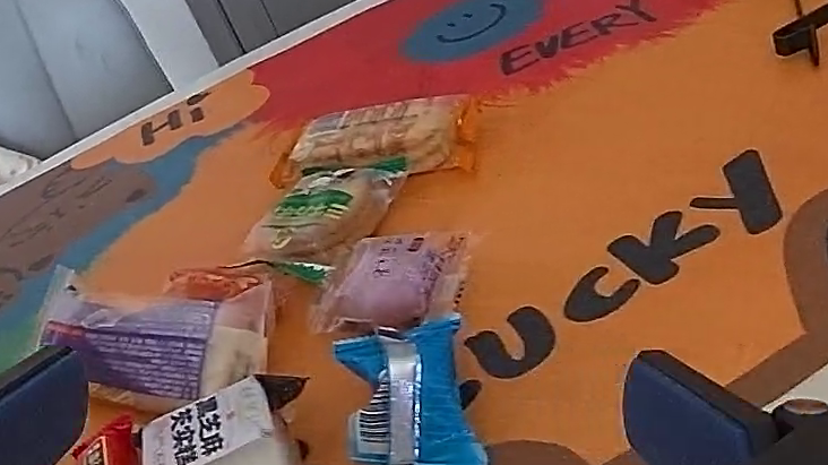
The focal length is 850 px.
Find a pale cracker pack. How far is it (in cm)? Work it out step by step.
Pixel: (384, 135)
Opposite edges: (291, 147), (465, 132)
Span in the image = √((465 - 291)² + (147 - 132)²) = 175 px
Real span ≈ 8.6 cm
Depth = focal length × real span / span in the image = 850 × 8.6 / 175 = 41.8 cm
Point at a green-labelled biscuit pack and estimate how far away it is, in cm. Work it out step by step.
Pixel: (319, 215)
Opposite edges: (266, 260), (385, 167)
Span in the image = √((385 - 266)² + (260 - 167)²) = 151 px
Real span ≈ 6.7 cm
Depth = focal length × real span / span in the image = 850 × 6.7 / 151 = 37.7 cm
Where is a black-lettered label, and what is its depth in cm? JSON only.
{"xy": [206, 433], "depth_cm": 26.0}
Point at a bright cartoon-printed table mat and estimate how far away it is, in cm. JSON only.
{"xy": [721, 310], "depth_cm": 25.4}
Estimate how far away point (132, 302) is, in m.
0.32
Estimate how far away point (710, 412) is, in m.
0.10
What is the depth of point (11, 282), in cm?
47.3
